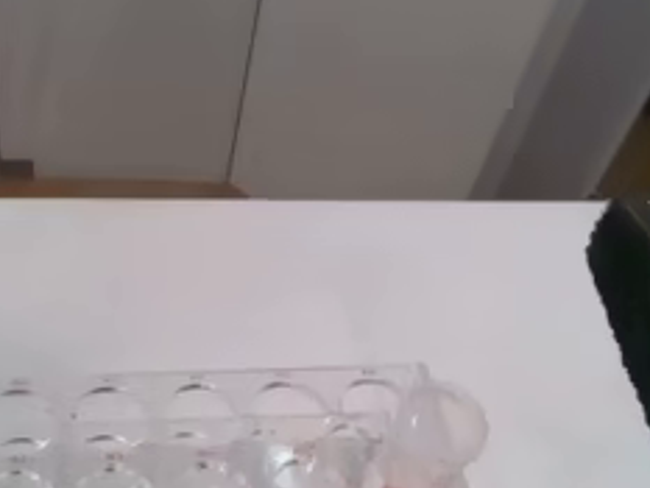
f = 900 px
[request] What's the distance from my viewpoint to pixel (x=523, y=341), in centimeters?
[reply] 51cm.
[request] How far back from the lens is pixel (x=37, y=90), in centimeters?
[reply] It's 137cm away.
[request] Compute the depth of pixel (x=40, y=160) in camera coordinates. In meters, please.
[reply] 1.47m, roughly.
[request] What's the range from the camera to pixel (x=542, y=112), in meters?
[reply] 1.51m, roughly.
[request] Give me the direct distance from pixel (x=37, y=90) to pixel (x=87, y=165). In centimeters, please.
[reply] Around 17cm, point to point.
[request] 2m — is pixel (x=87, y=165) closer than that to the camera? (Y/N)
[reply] Y.
